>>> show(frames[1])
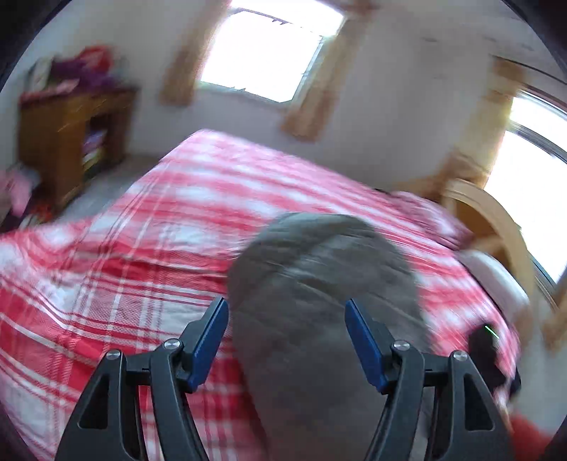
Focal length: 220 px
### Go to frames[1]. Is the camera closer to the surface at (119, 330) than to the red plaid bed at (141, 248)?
yes

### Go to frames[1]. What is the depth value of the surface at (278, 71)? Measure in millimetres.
~1640 millimeters

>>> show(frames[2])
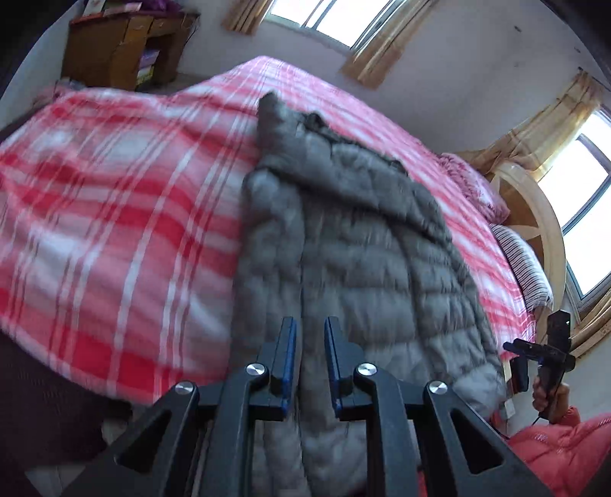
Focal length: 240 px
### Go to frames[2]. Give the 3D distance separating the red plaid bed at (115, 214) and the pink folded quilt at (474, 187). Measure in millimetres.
~1655 millimeters

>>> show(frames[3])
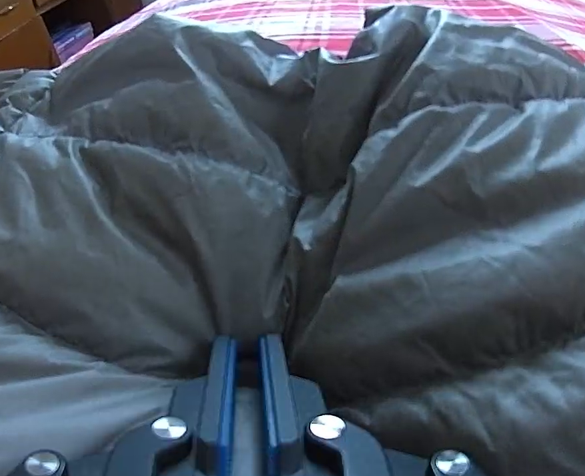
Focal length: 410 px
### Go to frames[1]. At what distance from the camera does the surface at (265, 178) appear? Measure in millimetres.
~757 millimeters

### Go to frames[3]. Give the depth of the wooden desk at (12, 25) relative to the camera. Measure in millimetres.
~1069 millimeters

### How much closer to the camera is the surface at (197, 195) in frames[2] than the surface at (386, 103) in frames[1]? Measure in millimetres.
1683 millimeters

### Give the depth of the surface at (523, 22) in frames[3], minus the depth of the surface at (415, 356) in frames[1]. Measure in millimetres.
278 millimeters

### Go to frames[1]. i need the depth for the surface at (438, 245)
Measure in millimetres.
~1052 millimeters

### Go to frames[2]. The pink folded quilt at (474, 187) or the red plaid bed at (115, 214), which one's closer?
the red plaid bed

